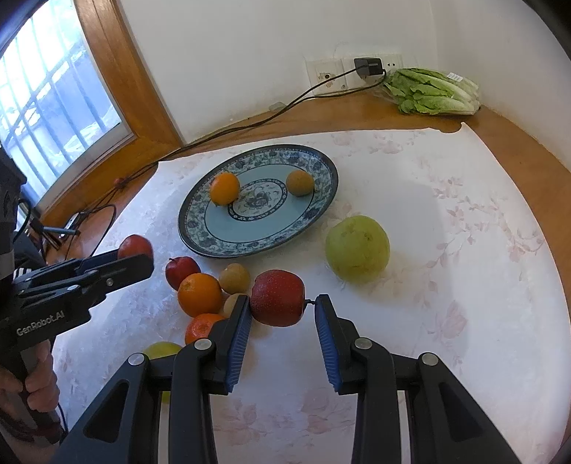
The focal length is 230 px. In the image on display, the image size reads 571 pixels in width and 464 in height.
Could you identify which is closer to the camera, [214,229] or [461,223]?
[461,223]

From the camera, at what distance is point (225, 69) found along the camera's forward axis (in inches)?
15.52

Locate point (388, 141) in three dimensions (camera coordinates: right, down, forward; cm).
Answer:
(14.0, -12.3, 26.9)

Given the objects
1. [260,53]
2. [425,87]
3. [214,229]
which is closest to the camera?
[214,229]

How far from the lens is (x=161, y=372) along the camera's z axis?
0.062 m

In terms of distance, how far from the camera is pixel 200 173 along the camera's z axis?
34.0cm

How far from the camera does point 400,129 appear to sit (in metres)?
0.299

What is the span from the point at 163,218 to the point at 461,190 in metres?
0.362

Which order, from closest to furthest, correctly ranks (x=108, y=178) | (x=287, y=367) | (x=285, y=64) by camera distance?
(x=287, y=367) < (x=285, y=64) < (x=108, y=178)

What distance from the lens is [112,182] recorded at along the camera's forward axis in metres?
0.464

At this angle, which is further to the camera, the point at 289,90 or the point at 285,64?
the point at 289,90

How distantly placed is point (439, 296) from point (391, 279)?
0.039 m

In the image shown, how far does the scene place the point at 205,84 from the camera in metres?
0.407

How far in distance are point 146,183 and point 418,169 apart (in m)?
0.485

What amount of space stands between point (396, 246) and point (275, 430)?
6.28 inches

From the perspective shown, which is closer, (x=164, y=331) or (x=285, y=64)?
(x=164, y=331)

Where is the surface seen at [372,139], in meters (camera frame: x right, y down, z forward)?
(0.120, -0.130, 0.283)

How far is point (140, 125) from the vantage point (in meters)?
0.406

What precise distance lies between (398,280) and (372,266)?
0.036 m

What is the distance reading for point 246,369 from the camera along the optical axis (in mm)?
132

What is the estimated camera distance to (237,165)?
29.0cm

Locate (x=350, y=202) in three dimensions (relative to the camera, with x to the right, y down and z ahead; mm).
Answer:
(62, -28, 211)

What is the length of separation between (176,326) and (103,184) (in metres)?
0.543
